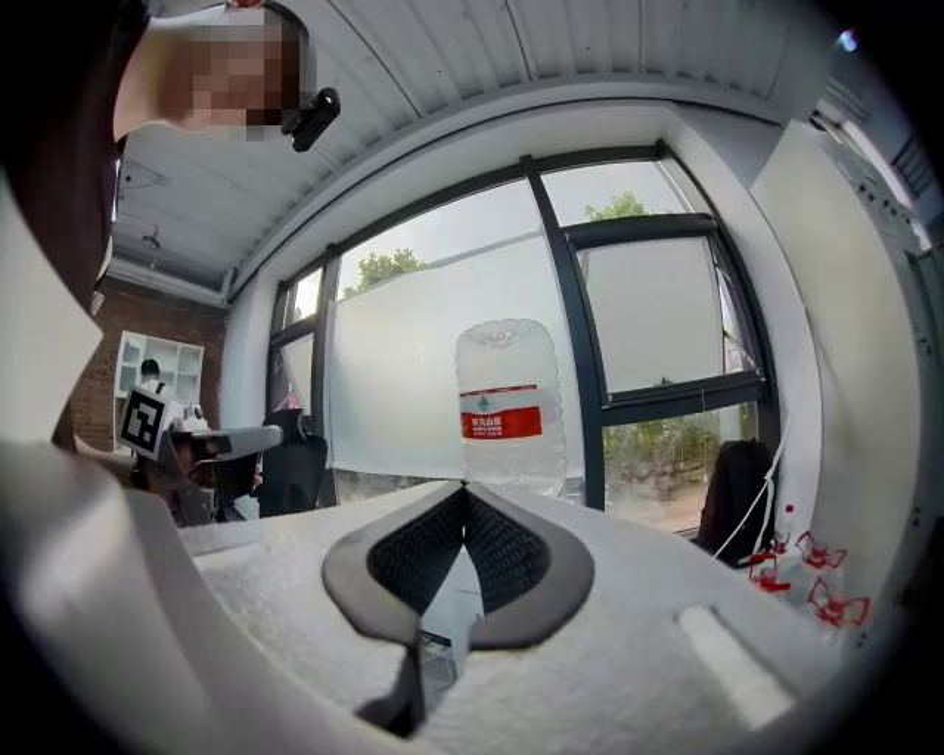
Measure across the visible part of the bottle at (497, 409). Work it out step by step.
Real span ~ 20.5 cm
Edges: (461, 413), (559, 404)
Span in the image = sqrt((559 - 461)**2 + (413 - 404)**2) = 98 px
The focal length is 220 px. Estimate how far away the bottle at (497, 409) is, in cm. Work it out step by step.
Depth = focal length * real span / span in the image = 220 * 20.5 / 98 = 46.0 cm
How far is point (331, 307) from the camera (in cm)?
150.5
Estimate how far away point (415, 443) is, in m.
1.142
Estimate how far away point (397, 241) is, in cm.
138.4
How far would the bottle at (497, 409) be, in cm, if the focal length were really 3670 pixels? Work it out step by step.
Depth = focal length * real span / span in the image = 3670 * 20.5 / 98 = 767.7 cm
